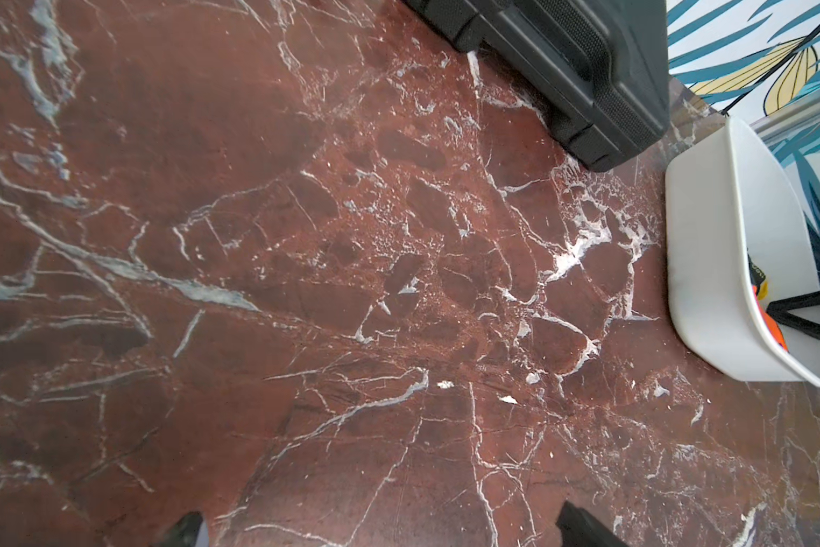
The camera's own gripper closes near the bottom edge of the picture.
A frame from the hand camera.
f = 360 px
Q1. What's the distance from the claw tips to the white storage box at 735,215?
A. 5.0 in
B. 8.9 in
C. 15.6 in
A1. C

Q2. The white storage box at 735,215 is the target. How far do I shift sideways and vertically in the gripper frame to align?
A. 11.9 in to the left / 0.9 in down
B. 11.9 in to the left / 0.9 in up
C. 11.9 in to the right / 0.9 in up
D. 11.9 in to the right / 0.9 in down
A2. C

